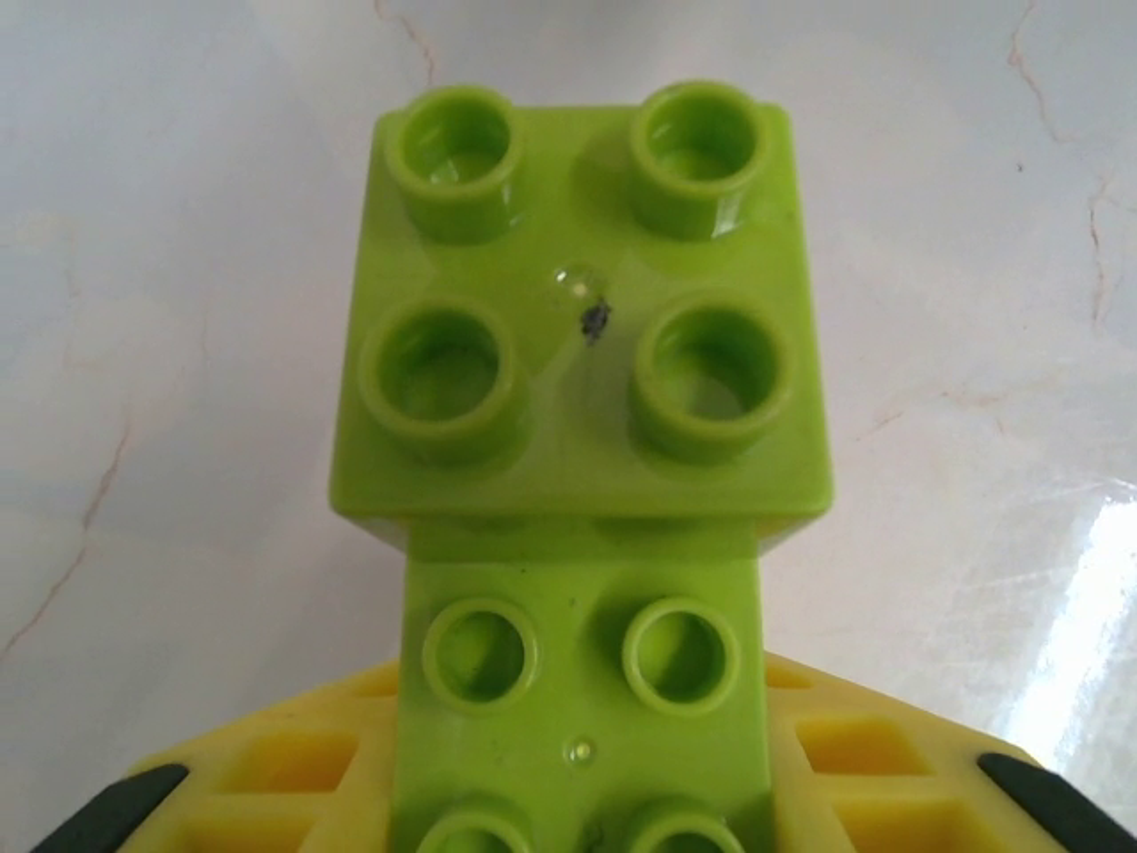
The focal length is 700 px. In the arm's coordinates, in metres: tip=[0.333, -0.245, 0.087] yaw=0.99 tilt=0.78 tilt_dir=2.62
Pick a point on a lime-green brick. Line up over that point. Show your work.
Lime-green brick: pixel (590, 685)
Spot straight below the gripper: (581, 685)
Offset right in the picture ≈ 0.004 m
Offset up in the picture ≈ 0.001 m
Picture right, in the arm's axes = (cos(yaw), sin(yaw)) = (cos(0.99), sin(0.99)) = (0.549, 0.836)
Picture up, in the arm's axes = (-sin(yaw), cos(yaw)) = (-0.836, 0.549)
Move = offset right · picture right + offset up · picture up = 0.004 · (0.549, 0.836) + 0.001 · (-0.836, 0.549) = (0.001, 0.004) m
Target = tip + move = (0.333, -0.245) + (0.001, 0.004) = (0.334, -0.241) m
Distance to move = √(0.001² + 0.004²) = 0.004 m
Lined up to begin with (within 0.02 m)? 0.004 < 0.02, so yes
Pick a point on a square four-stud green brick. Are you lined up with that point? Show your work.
Square four-stud green brick: pixel (587, 302)
Spot straight below the gripper: (581, 685)
Offset right in the picture ≈ 0.004 m
Offset up in the picture ≈ 0.029 m
Picture right, in the arm's axes = (cos(yaw), sin(yaw)) = (cos(0.99), sin(0.99)) = (0.549, 0.836)
Picture up, in the arm's axes = (-sin(yaw), cos(yaw)) = (-0.836, 0.549)
Move = offset right · picture right + offset up · picture up = 0.004 · (0.549, 0.836) + 0.029 · (-0.836, 0.549) = (-0.022, 0.019) m
Target = tip + move = (0.333, -0.245) + (-0.022, 0.019) = (0.311, -0.226) m
Distance to move = √((-0.022)² + 0.019²) = 0.029 m
Lined up (within 0.02 m)? 0.029 ≥ 0.02, so no
